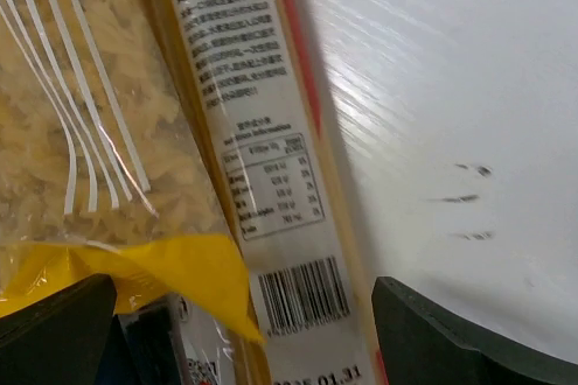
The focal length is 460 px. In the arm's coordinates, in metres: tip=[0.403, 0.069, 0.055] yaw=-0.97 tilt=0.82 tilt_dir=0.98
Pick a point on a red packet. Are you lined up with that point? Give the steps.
Red packet: pixel (284, 243)
Going straight down, the gripper lands at: (240, 286)
Offset right in the picture ≈ 0.012 m
Offset up in the picture ≈ 0.014 m
Picture right, in the arm's axes = (cos(yaw), sin(yaw)) = (cos(-0.97), sin(-0.97)) = (0.565, -0.825)
Picture up, in the arm's axes = (-sin(yaw), cos(yaw)) = (0.825, 0.565)
Move = offset right × picture right + offset up × picture up = 0.012 × (0.565, -0.825) + 0.014 × (0.825, 0.565) = (0.018, -0.002) m
Target = tip + move = (0.403, 0.069) + (0.018, -0.002) = (0.421, 0.067) m
Distance to move = √(0.018² + (-0.002)²) = 0.018 m
Lined up (within 0.02 m)? 0.018 < 0.02, so yes
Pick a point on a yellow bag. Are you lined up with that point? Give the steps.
Yellow bag: pixel (15, 184)
Going straight down, the gripper lands at: (240, 286)
Offset right in the picture ≈ -0.066 m
Offset up in the picture ≈ 0.033 m
Picture right, in the arm's axes = (cos(yaw), sin(yaw)) = (cos(-0.97), sin(-0.97)) = (0.565, -0.825)
Picture up, in the arm's axes = (-sin(yaw), cos(yaw)) = (0.825, 0.565)
Move = offset right × picture right + offset up × picture up = -0.066 × (0.565, -0.825) + 0.033 × (0.825, 0.565) = (-0.010, 0.073) m
Target = tip + move = (0.403, 0.069) + (-0.010, 0.073) = (0.393, 0.142) m
Distance to move = √((-0.010)² + 0.073²) = 0.074 m
Lined up (within 0.02 m)? 0.074 ≥ 0.02, so no
